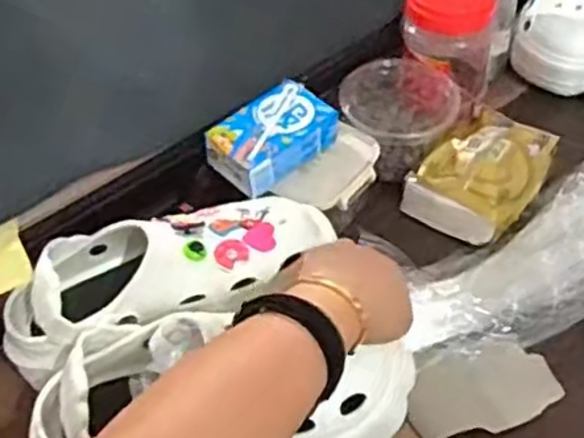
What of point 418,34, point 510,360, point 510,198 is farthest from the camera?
point 418,34

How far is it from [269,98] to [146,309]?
0.774 feet

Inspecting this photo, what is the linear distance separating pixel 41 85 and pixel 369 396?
447 millimetres

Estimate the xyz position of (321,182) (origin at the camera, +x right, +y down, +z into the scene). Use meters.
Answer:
(0.026, -0.033, 0.727)

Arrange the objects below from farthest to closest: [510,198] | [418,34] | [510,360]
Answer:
[418,34], [510,198], [510,360]

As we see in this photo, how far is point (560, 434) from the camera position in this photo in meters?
0.62

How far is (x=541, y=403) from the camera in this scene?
0.64m

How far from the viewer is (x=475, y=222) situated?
2.361ft

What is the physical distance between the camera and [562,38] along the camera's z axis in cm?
86.6

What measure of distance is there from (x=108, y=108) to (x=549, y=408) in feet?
1.60

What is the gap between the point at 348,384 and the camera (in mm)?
569

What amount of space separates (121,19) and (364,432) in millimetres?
509

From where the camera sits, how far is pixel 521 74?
0.90 metres

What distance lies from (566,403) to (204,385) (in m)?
0.36

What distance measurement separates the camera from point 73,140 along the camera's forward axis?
0.76 meters

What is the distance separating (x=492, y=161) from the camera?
0.73 metres

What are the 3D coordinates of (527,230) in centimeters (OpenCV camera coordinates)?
(21.4, 1.0, 72.9)

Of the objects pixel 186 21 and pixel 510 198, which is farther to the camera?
pixel 186 21

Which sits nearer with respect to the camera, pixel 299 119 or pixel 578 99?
pixel 299 119

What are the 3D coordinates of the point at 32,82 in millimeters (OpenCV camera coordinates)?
(-252, -132, 781)

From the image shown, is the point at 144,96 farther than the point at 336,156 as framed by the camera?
Yes

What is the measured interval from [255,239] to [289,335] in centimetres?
20.5

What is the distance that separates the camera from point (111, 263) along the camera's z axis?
668 mm
